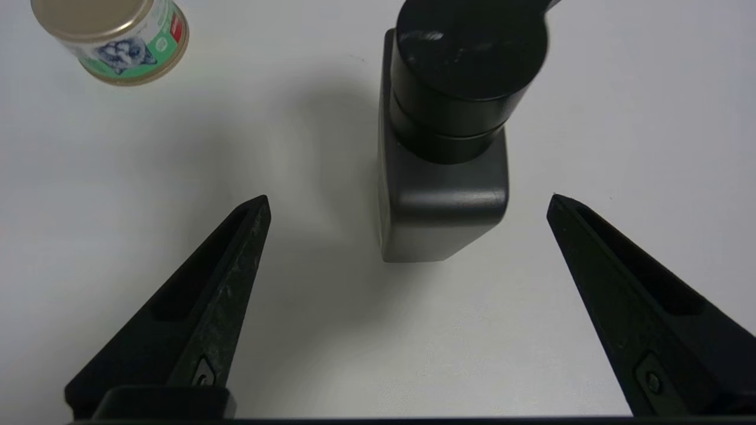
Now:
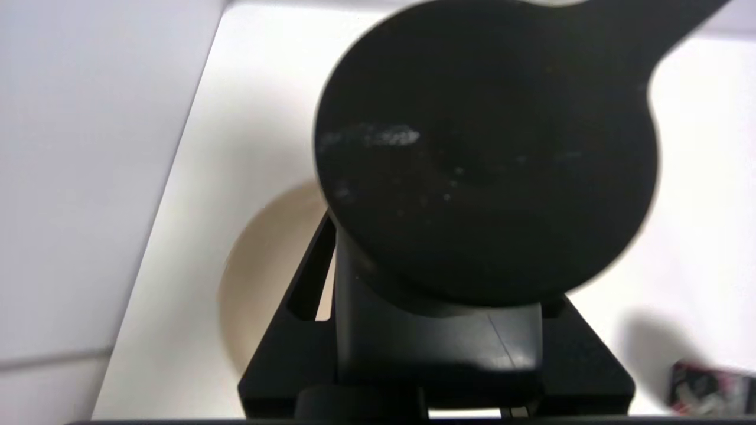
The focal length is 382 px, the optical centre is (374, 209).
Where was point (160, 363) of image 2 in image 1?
out of view
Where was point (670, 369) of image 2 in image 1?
out of view
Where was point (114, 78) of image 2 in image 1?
out of view
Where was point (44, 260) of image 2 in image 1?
out of view
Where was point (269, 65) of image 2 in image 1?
out of view
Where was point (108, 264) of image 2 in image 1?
out of view
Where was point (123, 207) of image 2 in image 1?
out of view
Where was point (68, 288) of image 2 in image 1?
out of view
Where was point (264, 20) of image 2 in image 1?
out of view
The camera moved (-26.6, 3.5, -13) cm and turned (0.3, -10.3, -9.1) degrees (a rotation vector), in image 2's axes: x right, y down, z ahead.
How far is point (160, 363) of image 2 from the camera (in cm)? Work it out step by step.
Same point in image 1: out of view, so can't triangulate
Depth by eye ≈ 34.7 cm
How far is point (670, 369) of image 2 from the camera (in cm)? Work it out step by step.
Same point in image 1: out of view, so can't triangulate
Depth by eye ≈ 30.3 cm
